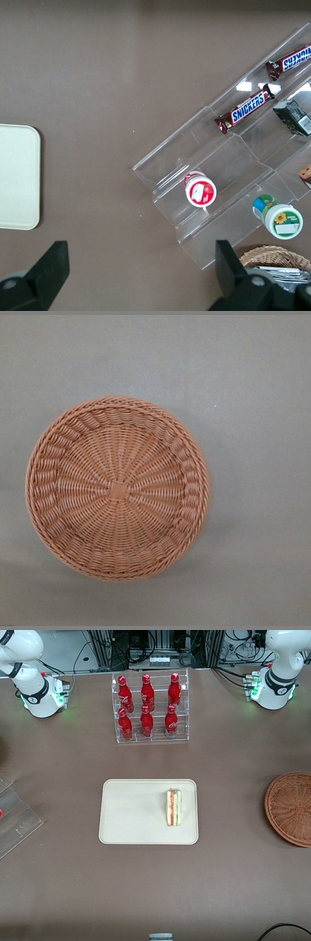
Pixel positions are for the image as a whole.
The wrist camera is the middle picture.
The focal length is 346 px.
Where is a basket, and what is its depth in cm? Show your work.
Location: (116, 488)
Edge pixels: (26, 488), (209, 488)
Apparent size = 209 - 26 = 183 px
Actual size ≈ 28.9 cm
Depth = focal length · actual size / apparent size = 346 · 28.9 / 183 = 54.6 cm
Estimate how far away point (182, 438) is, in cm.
52.5
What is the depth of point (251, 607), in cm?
64.2
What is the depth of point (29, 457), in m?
0.535
